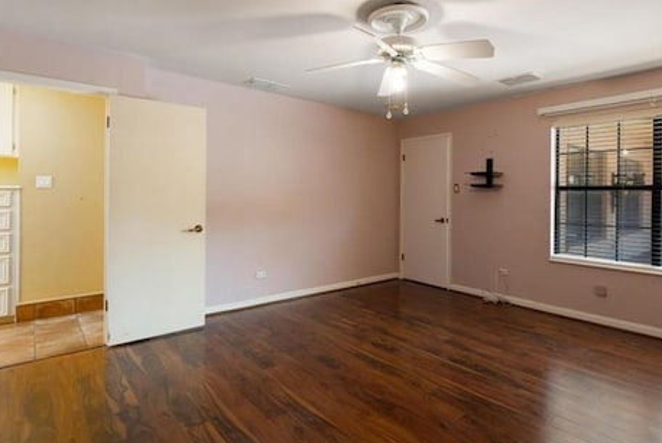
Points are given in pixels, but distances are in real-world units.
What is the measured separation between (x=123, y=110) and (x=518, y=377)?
3680mm

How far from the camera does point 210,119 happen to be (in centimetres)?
421

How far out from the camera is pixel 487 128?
183 inches

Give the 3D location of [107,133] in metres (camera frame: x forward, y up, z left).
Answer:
(3.45, 0.73, 1.80)

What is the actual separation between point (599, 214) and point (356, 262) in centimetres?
297

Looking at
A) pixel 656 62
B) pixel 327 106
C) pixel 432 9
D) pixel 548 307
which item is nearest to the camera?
pixel 432 9

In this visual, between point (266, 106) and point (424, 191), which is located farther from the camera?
point (424, 191)

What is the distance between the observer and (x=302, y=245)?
198 inches

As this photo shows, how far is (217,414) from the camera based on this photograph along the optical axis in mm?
2476

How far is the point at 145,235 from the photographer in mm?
3663

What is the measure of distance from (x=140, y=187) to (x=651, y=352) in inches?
174

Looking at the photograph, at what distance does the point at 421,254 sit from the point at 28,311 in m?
4.43

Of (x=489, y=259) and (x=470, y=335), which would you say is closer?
(x=470, y=335)

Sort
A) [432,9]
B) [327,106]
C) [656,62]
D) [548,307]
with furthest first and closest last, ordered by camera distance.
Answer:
[327,106] → [548,307] → [656,62] → [432,9]

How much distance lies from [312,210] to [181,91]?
78.1 inches

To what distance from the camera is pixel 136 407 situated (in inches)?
102

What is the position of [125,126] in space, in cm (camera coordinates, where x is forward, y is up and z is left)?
(350, 80, 169)

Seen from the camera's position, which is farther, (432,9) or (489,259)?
(489,259)

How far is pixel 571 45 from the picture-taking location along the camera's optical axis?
2.83 meters

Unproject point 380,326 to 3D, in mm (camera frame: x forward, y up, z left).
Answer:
(3880, -984, -493)

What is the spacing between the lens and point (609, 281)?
3693mm

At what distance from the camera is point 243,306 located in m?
4.57

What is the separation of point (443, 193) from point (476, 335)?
221 cm
